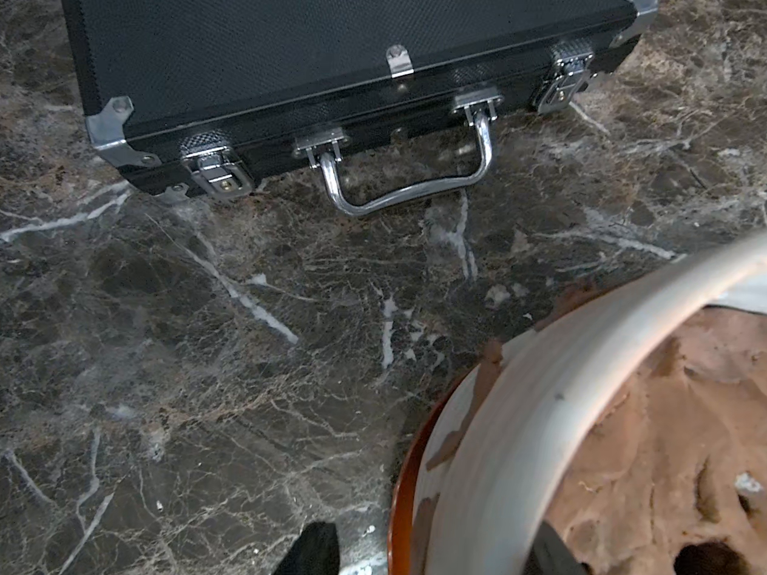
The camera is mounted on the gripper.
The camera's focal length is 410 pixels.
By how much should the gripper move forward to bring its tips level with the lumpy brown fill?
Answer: 2.8 centimeters
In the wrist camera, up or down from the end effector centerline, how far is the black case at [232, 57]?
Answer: 10.0 centimeters up
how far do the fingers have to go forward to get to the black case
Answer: 16.6 centimeters
